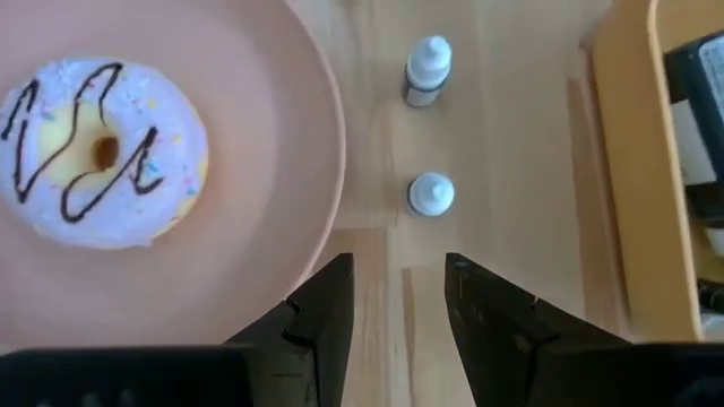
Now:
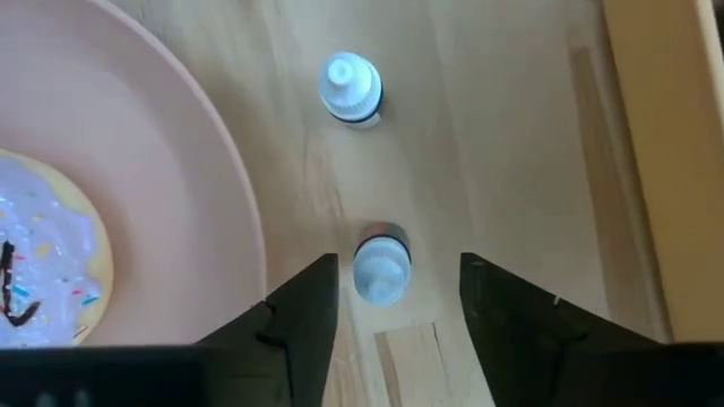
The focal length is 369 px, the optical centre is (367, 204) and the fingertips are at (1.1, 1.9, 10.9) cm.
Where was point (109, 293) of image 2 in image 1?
[199, 193]
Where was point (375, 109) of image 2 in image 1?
[441, 85]
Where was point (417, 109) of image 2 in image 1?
[460, 101]
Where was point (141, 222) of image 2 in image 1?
[236, 145]
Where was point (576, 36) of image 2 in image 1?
[571, 68]
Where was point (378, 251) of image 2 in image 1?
[423, 188]
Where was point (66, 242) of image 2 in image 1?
[190, 140]
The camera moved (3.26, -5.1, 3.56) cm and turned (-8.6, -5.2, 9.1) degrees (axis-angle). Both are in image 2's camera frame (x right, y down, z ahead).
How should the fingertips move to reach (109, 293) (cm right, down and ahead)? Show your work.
In image 1: (199, 193)
Lens distortion: small
Without the rotation = (199, 193) rotated by (8.6, 5.2, -9.1) degrees = (232, 162)
Disparity in y = 162 - 293 = -131 px
Pixels from centre = 162 - 204 = -42 px
Depth = (focal length * move down - pixels from centre * move ahead) / disparity = (369 * (-5.1) - (-42) * 3.56) / (-131) = (-1881.9 - (-149.52)) / (-131) = -1732.38 / (-131) = 13.2 cm
Right of the camera ≈ -9.4 cm
Down from the camera ≈ 3.2 cm
Offset = (right, down, depth) - fingertips = (-9.4, 3.2, 13.2) - (1.1, 1.9, 10.9) = (-10.5, 1.3, 2.3) cm
Would the fingertips close on that exact spot? no
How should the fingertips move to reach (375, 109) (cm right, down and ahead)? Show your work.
In image 1: (441, 85)
Lens distortion: small
Without the rotation = (441, 85) rotated by (8.6, 5.2, -9.1) degrees = (456, 3)
Disparity in y = 3 - 109 = -106 px
Pixels from centre = 3 - 204 = -201 px
Depth = (focal length * move down - pixels from centre * move ahead) / disparity = (369 * (-5.1) - (-201) * 3.56) / (-106) = (-1881.9 - (-715.56)) / (-106) = -1166.34 / (-106) = 11.0 cm
Right of the camera = (x - centre x) * depth / focal length = (375 - 367) * 11.0 / 369 = 0.2 cm
Down from the camera = (y - centre y) * depth / focal length = (109 - 204) * 11.0 / 369 = -2.8 cm
Offset = (right, down, depth) - fingertips = (0.2, -2.8, 11.0) - (1.1, 1.9, 10.9) = (-0.9, -4.7, 0.1) cm
Would the fingertips close on that exact spot? no
